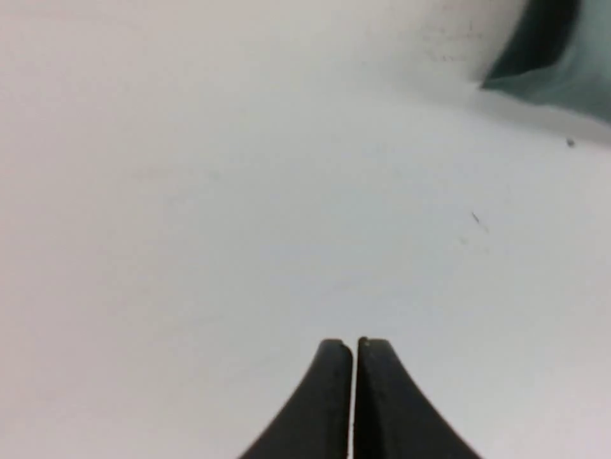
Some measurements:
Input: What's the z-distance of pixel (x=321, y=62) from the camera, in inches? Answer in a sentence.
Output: Relative to the camera, pixel (x=321, y=62) sits at a depth of 9.9 inches.
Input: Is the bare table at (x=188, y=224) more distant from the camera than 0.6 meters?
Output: no
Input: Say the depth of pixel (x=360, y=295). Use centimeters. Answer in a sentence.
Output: Relative to the camera, pixel (x=360, y=295) sits at a depth of 27.1 centimeters.
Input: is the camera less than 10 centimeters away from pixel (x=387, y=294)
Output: no
